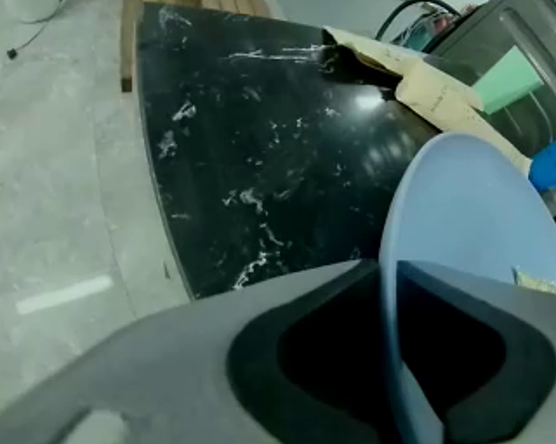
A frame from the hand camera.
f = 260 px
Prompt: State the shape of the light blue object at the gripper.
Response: It looks round and shallow, like a dish seen at an angle.

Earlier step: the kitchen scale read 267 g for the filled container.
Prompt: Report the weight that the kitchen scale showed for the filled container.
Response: The scale showed 267 g.

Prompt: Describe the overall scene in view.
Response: A dark tabletop with white marble-like veining stands over a pale grey floor. A light blue, plate-like object is held up close to the camera by the gripper. Crumpled tan paper or similar material and some other items sit along the far right side.

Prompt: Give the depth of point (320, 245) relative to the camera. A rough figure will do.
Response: 12 cm.

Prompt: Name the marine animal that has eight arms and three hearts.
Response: An octopus

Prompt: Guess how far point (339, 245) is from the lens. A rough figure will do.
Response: 12 cm.

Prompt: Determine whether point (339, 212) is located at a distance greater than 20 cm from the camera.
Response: No.

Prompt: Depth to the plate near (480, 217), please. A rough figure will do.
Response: 14 cm.

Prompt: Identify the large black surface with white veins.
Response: It is a tabletop with a marble-like pattern.

